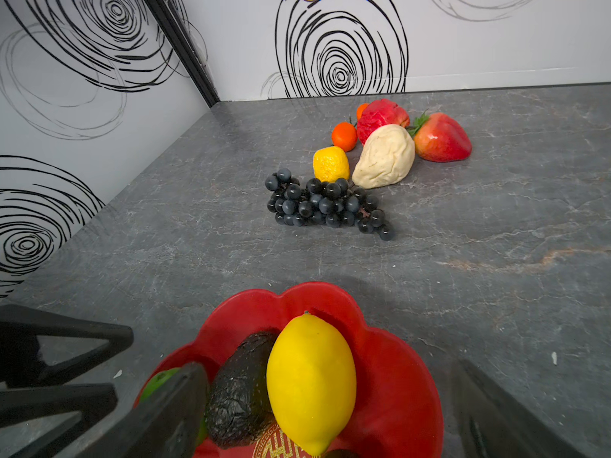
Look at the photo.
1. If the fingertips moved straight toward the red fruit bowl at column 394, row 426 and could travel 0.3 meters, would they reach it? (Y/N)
Y
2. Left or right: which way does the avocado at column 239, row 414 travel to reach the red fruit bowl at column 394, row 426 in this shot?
right
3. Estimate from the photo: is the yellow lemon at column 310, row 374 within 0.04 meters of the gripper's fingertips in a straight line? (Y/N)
N
